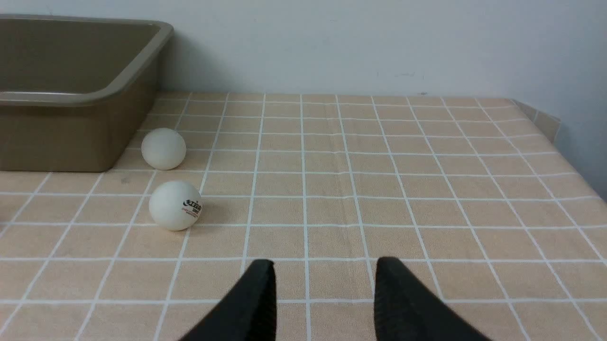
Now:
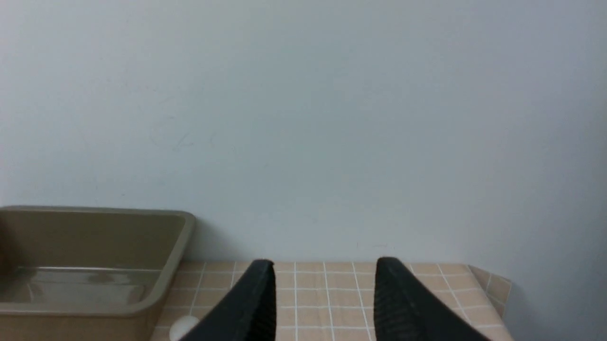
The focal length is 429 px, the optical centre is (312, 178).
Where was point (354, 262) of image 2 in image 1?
[373, 96]
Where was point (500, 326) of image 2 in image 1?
[555, 153]
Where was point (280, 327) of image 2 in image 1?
[284, 152]
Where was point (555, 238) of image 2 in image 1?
out of view
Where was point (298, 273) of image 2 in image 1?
[305, 104]
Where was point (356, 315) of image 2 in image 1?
[377, 143]
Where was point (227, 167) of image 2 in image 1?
out of view
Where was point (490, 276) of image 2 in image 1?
[536, 114]
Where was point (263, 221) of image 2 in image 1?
[260, 38]
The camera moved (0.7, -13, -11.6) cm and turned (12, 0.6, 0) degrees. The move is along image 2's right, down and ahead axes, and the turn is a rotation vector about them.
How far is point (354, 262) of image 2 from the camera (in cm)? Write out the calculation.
Same point in image 1: (373, 96)
Lens distortion: small
With the camera's turn undone = (373, 96) rotated by (-12, -0.6, 0) degrees = (367, 187)
Disparity in y = 187 - 262 = -75 px
Pixels from centre = 187 - 178 = 9 px
Depth = (focal length * move down - pixels from centre * move ahead) / disparity = (429 * (-13) - 9 * (-11.6)) / (-75) = (-5577 - (-104.4)) / (-75) = -5472.6 / (-75) = 73.0 cm
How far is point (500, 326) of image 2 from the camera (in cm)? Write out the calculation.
Same point in image 1: (555, 153)
Lens distortion: small
With the camera's turn undone = (555, 153) rotated by (-12, -0.6, 0) degrees = (551, 243)
Disparity in y = 243 - 326 = -83 px
Pixels from centre = 243 - 178 = 65 px
Depth = (focal length * move down - pixels from centre * move ahead) / disparity = (429 * (-13) - 65 * (-11.6)) / (-83) = (-5577 - (-754)) / (-83) = -4823 / (-83) = 58.1 cm
